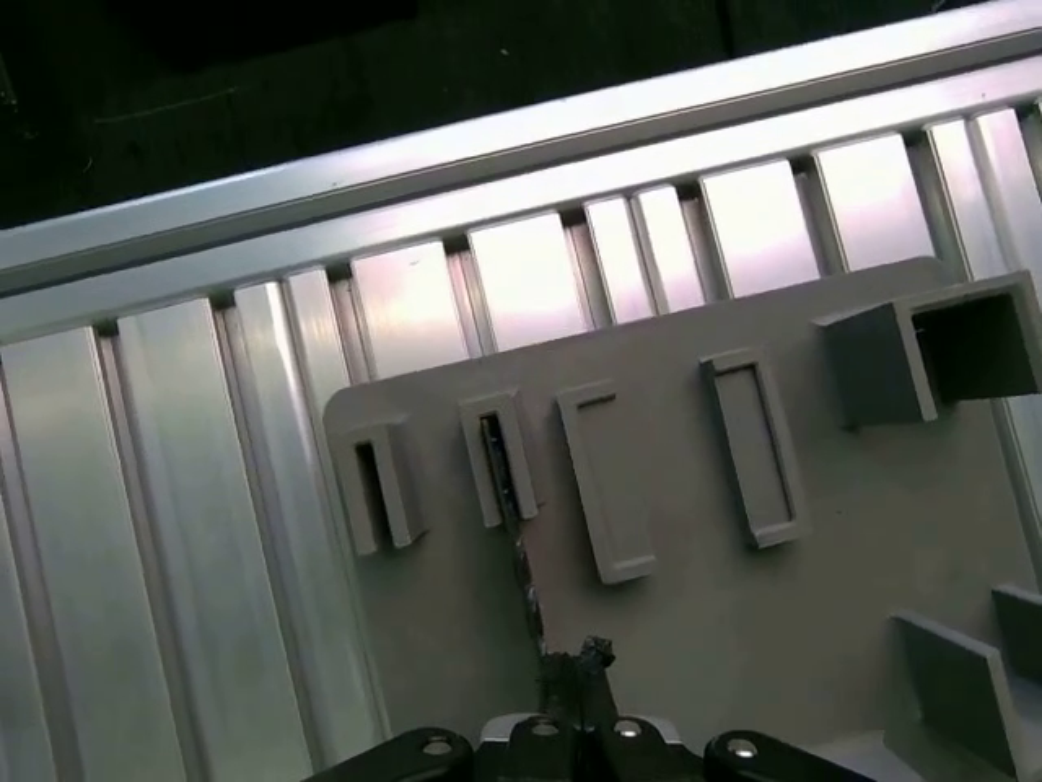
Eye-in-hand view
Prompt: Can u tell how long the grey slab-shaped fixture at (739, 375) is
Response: Roughly 5.9 centimeters at its longest.

